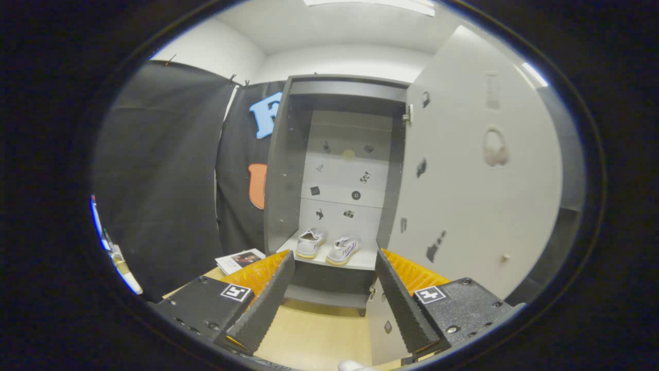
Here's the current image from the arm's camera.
the shoes at [343, 251] z-depth: 18.5 inches.
lens-to-surface at [283, 107] distance: 16.6 inches.
depth of the booklet: 25.3 inches.
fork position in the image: Not in view.
depth to the surface at [235, 241]: 37.3 inches.
